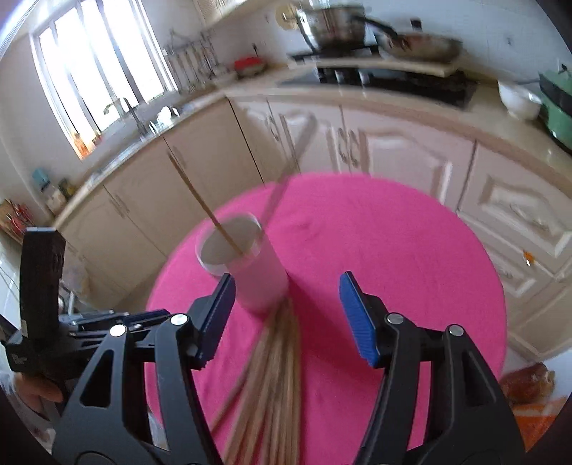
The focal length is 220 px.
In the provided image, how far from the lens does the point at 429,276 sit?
24.2cm

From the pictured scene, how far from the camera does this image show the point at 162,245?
124.7cm

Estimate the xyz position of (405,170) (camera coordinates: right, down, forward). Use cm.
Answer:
(33.8, -14.4, 56.0)

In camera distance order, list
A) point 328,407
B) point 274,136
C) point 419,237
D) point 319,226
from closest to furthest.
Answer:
point 328,407 → point 419,237 → point 319,226 → point 274,136

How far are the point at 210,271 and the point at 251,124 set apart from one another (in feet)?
3.552

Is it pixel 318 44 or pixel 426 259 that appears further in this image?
pixel 318 44

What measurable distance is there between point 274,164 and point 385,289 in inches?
42.69

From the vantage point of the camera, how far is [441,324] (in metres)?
0.196

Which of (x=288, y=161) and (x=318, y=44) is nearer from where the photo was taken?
(x=318, y=44)

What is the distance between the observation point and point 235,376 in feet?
0.730

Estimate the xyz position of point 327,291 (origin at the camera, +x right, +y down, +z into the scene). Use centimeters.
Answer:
(5.2, 9.3, 27.8)

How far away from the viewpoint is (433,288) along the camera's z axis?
0.230 m

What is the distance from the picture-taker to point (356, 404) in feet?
0.549

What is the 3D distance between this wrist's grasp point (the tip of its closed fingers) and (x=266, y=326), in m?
0.169

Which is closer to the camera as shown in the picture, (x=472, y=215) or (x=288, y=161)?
(x=472, y=215)

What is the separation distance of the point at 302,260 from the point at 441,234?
21.9 centimetres

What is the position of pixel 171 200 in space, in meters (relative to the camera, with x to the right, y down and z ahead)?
(-0.683, -0.120, 1.166)

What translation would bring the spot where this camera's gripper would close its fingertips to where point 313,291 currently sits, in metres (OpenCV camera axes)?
(0.033, 0.058, 0.154)

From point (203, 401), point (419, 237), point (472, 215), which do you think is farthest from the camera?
point (472, 215)

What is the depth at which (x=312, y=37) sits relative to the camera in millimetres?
643

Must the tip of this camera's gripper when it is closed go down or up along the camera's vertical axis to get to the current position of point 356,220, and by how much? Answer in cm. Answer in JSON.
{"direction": "up", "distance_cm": 3.7}

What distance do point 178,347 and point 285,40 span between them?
1.687m

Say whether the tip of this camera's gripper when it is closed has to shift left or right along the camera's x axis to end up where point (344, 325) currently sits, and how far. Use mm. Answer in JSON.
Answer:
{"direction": "right", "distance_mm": 67}

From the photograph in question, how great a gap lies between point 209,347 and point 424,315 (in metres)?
0.248

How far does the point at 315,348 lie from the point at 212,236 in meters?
0.184

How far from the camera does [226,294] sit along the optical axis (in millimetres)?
105

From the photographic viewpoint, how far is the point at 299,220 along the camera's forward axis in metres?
0.378
